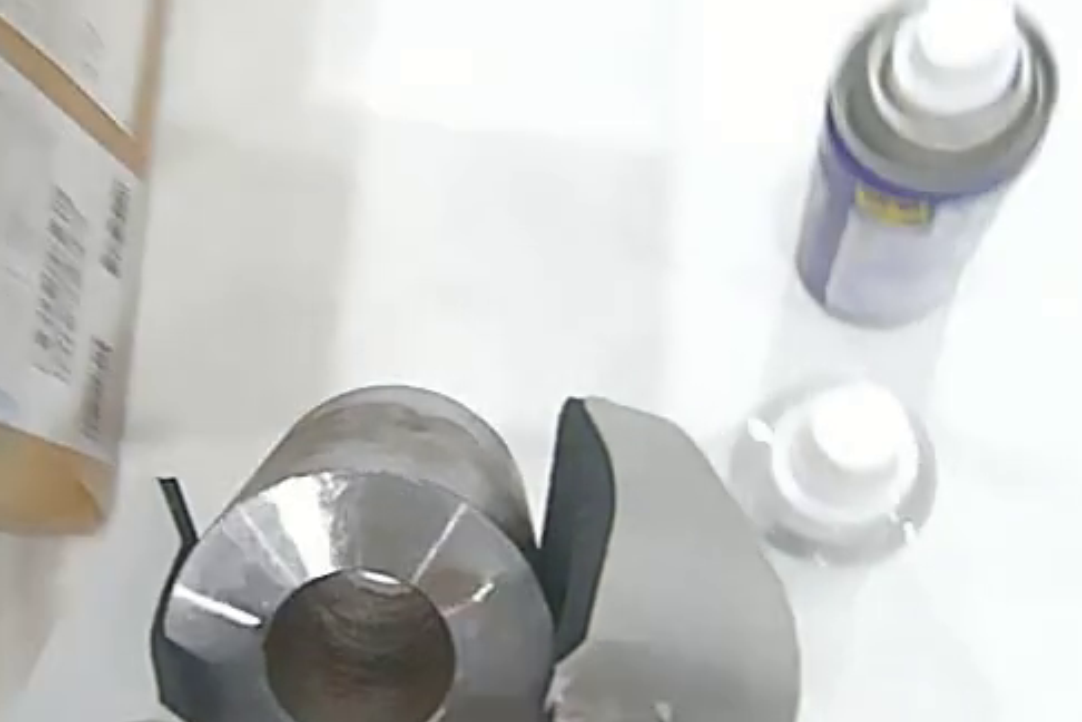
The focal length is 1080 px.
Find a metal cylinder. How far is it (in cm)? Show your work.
Pixel: (361, 631)
Edges: (170, 653), (536, 578)
Apparent size = sqrt((536 - 170)^2 + (653 - 578)^2) = 374 px
Actual size ≈ 3.4 cm
Distance from the camera = focal length * actual size / apparent size = 1080 * 3.4 / 374 = 9.8 cm
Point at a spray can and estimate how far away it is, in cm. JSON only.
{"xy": [922, 166], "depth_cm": 21.8}
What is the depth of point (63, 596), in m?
0.37
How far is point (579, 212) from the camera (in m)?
0.34
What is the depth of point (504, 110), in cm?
35.0
